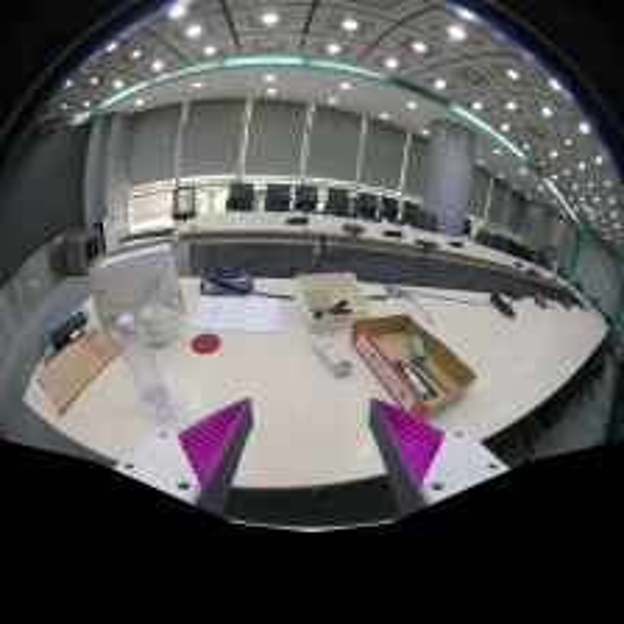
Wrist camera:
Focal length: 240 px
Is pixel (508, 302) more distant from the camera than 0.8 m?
yes
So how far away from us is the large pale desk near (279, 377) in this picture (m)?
about 0.582 m
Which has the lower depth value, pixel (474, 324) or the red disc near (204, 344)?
the red disc near (204, 344)
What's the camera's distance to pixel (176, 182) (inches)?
about 155.6 in
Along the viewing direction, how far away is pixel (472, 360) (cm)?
about 70.2 cm
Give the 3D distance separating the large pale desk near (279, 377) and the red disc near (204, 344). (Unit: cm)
about 24.8 cm
